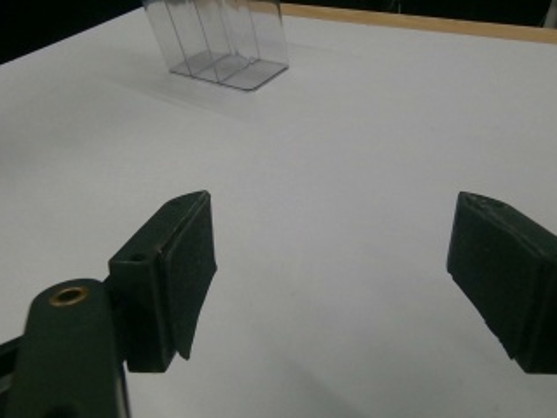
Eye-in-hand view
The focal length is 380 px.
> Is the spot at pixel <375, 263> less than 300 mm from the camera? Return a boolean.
true
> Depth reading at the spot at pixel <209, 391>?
155 mm
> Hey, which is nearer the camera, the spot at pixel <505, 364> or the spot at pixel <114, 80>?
the spot at pixel <505, 364>
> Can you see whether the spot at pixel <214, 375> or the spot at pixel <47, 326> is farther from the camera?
the spot at pixel <214, 375>
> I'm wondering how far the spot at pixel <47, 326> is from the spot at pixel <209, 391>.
107 mm
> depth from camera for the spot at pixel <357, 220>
208 mm
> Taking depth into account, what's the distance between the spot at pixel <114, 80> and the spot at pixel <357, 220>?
334 mm
